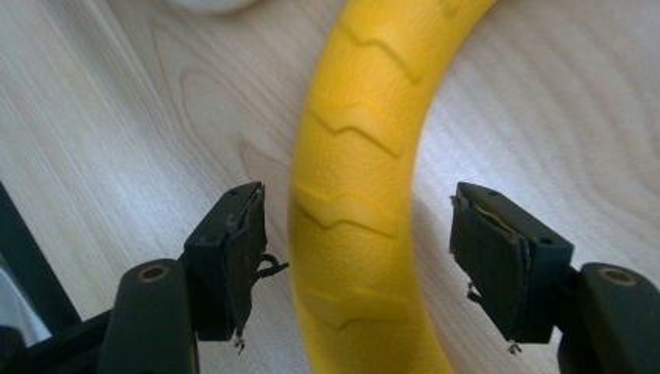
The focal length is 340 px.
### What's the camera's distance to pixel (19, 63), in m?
0.163 m

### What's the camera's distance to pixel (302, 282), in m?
0.105 m

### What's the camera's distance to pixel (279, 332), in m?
0.141 m

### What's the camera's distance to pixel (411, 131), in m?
0.104 m

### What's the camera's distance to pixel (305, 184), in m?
0.104 m

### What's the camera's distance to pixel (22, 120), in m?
0.161 m

